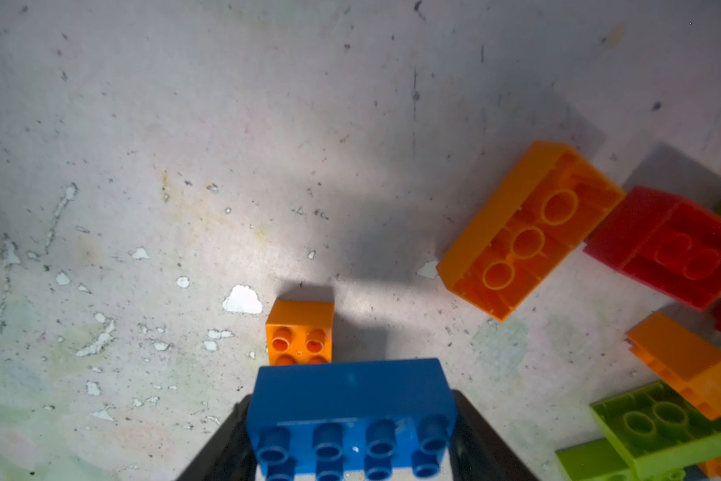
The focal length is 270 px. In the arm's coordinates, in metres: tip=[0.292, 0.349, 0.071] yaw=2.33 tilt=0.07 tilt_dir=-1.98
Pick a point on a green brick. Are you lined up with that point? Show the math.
Green brick: at (661, 435)
Where the gripper would land: (347, 402)
Offset right in the picture: about 0.181 m
Offset up in the picture: about -0.068 m
Picture right, in the arm's axes = (cos(yaw), sin(yaw)) = (cos(2.33), sin(2.33)) = (-0.688, 0.725)
Picture up, in the arm's axes = (-sin(yaw), cos(yaw)) = (-0.725, -0.688)
Move = offset right * picture right + offset up * picture up = 0.181 * (-0.688, 0.725) + (-0.068) * (-0.725, -0.688) = (-0.075, 0.178) m
Target = tip + move = (0.292, 0.349) + (-0.075, 0.178) = (0.217, 0.527) m
Distance to move = sqrt((-0.075)^2 + 0.178^2) = 0.193 m
Lined up (within 0.02 m)? 0.193 >= 0.02, so no
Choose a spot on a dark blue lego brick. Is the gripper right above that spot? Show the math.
Dark blue lego brick: at (335, 418)
Where the gripper would land: (347, 402)
Offset right in the picture: about -0.003 m
Offset up in the picture: about 0.011 m (as if seen from straight overhead; perspective puts the point's pixel below the landing spot)
Picture right, in the arm's axes = (cos(yaw), sin(yaw)) = (cos(2.33), sin(2.33)) = (-0.688, 0.725)
Picture up, in the arm's axes = (-sin(yaw), cos(yaw)) = (-0.725, -0.688)
Move = offset right * picture right + offset up * picture up = -0.003 * (-0.688, 0.725) + 0.011 * (-0.725, -0.688) = (-0.006, -0.010) m
Target = tip + move = (0.292, 0.349) + (-0.006, -0.010) = (0.286, 0.339) m
Distance to move = sqrt((-0.006)^2 + (-0.010)^2) = 0.012 m
Lined up (within 0.02 m)? 0.012 < 0.02, so yes
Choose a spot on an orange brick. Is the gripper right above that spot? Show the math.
Orange brick: at (300, 323)
Where the gripper would land: (347, 402)
Offset right in the picture: about -0.023 m
Offset up in the picture: about 0.003 m
Picture right, in the arm's axes = (cos(yaw), sin(yaw)) = (cos(2.33), sin(2.33)) = (-0.688, 0.725)
Picture up, in the arm's axes = (-sin(yaw), cos(yaw)) = (-0.725, -0.688)
Move = offset right * picture right + offset up * picture up = -0.023 * (-0.688, 0.725) + 0.003 * (-0.725, -0.688) = (0.014, -0.019) m
Target = tip + move = (0.292, 0.349) + (0.014, -0.019) = (0.306, 0.330) m
Distance to move = sqrt(0.014^2 + (-0.019)^2) = 0.024 m
Lined up (within 0.02 m)? 0.024 >= 0.02, so no
